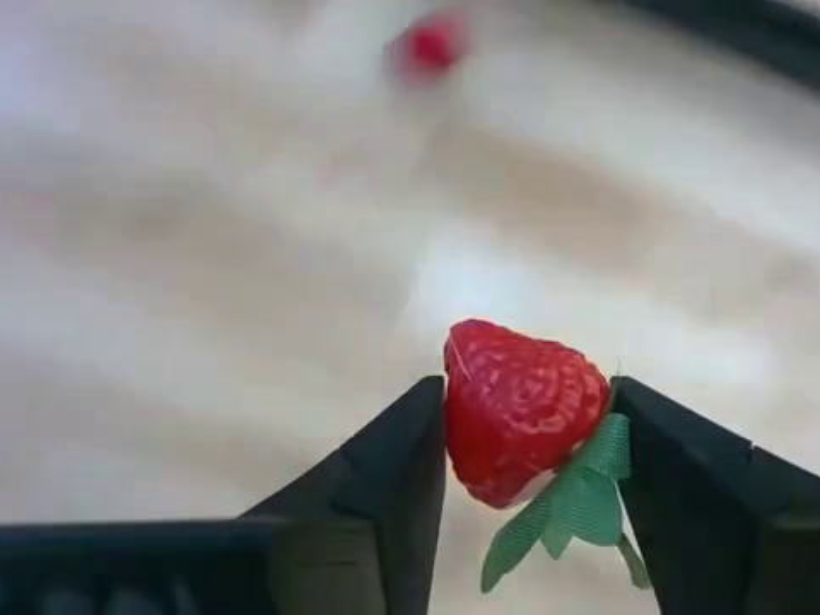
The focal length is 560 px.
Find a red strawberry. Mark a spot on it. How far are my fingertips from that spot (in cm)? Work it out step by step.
Where the fingertips would meet: at (541, 402), depth ~ 10.9 cm
Red strawberry: at (527, 398), depth ~ 8.9 cm
Forward = object depth - fingertip depth = 8.9 - 10.9 = -2.0 cm
Right of the fingertips ~ -0.4 cm
Down from the fingertips ~ -0.4 cm
Distance = sqrt(forward**2 + right**2 + down**2) = sqrt((-2.0)**2 + (-0.4)**2 + (-0.4)**2) = 2.1 cm
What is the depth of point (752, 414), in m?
0.240
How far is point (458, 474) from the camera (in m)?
0.099
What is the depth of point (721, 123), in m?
0.207
